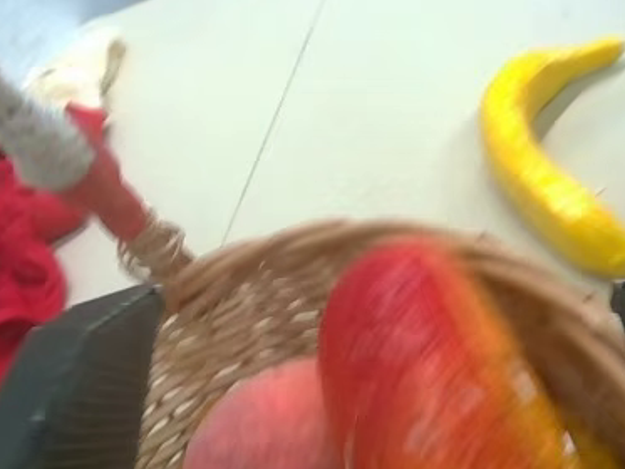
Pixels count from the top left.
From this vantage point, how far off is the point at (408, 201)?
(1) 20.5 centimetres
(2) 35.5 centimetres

(2) 35.5 centimetres

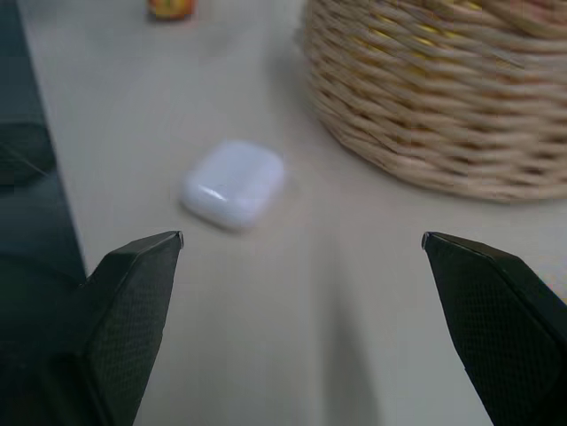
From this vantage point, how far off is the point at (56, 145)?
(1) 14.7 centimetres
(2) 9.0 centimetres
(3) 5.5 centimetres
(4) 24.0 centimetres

(4) 24.0 centimetres

